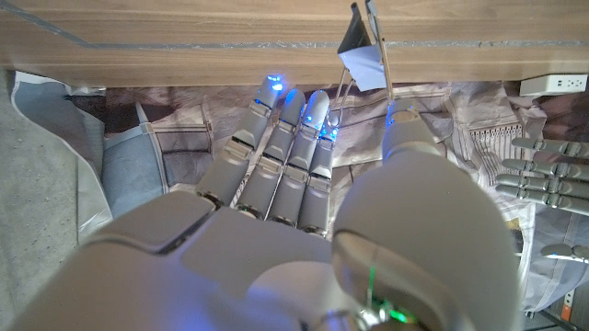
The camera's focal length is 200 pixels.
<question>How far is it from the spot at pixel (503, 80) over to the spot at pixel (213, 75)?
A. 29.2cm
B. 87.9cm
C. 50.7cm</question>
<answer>B. 87.9cm</answer>
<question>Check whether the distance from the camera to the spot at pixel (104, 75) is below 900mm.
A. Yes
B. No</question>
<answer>A. Yes</answer>
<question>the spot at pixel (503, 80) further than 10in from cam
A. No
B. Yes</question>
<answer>B. Yes</answer>
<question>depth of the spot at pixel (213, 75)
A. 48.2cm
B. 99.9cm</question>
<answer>A. 48.2cm</answer>
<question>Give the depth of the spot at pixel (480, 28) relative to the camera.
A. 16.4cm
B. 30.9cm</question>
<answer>B. 30.9cm</answer>
